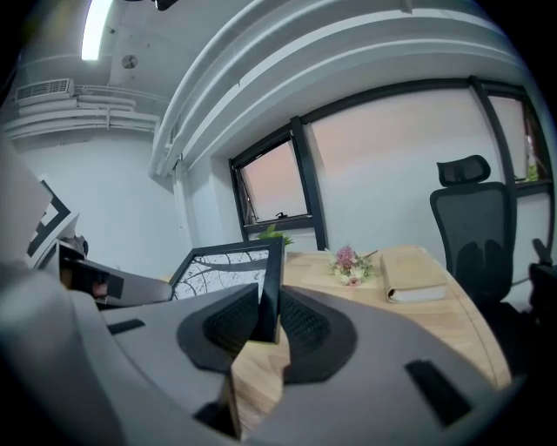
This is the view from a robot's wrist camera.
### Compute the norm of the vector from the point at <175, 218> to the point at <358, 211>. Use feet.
7.5 ft or so.

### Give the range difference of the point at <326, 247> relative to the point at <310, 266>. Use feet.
Roughly 1.4 ft farther from the camera.

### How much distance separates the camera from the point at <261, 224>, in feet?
The depth is 4.6 ft.

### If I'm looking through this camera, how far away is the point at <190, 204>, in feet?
Its depth is about 5.6 ft.

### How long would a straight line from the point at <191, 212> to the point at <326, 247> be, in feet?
They're about 5.9 ft apart.

